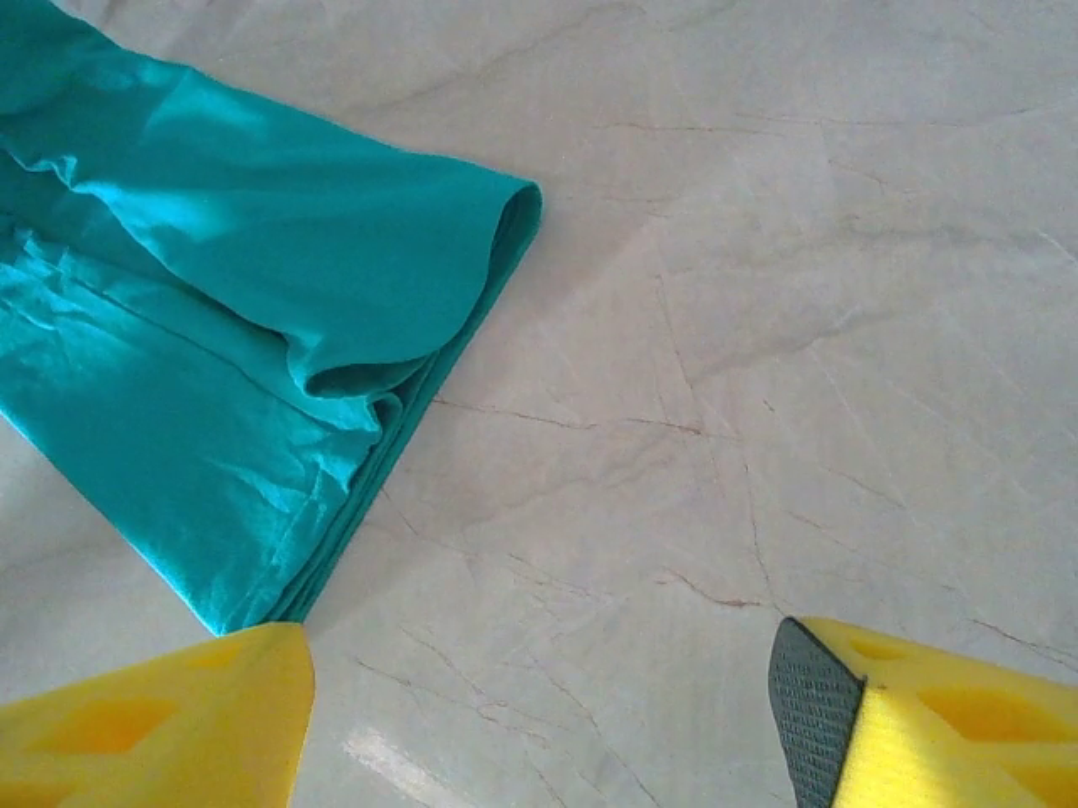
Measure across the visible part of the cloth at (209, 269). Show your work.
Physical span ≈ 21.4 cm
Endpoints: (114, 523), (273, 103)
Span in pixels = √((273 − 114)² + (523 − 103)²) = 449 px
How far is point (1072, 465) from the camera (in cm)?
17.2
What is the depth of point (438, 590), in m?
0.230
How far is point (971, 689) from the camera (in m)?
0.070
